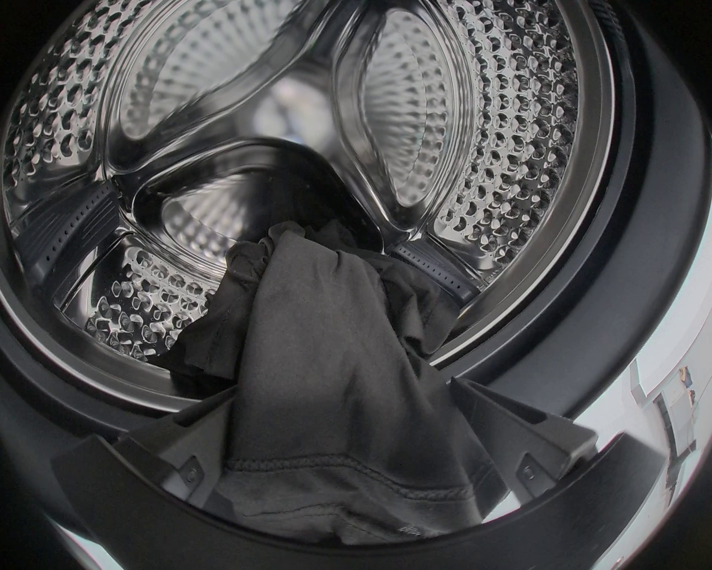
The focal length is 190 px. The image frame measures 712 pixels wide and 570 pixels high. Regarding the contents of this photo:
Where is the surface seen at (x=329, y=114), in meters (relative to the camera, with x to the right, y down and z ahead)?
(-0.027, -0.179, 0.159)

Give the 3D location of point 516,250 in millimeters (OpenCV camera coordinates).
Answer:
(199, -43, 194)

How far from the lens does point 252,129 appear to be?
0.151 m

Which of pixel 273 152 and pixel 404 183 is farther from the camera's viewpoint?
pixel 404 183

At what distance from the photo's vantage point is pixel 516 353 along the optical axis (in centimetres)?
9.1

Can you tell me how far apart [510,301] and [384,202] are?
0.717 ft

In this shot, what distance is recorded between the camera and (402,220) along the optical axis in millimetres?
304

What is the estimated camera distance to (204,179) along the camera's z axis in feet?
0.563

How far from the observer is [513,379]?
0.086 m

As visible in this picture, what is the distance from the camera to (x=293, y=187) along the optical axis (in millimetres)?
221

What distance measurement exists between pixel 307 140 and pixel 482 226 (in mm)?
248

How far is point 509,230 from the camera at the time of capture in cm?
20.1

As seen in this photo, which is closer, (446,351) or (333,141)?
(446,351)

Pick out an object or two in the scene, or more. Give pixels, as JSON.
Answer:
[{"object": "drum", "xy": [445, 112]}]

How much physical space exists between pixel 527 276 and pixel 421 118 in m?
0.251

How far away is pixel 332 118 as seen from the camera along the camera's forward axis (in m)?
0.163

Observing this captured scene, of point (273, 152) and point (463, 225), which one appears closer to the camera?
point (273, 152)

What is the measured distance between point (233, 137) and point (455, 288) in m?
0.292
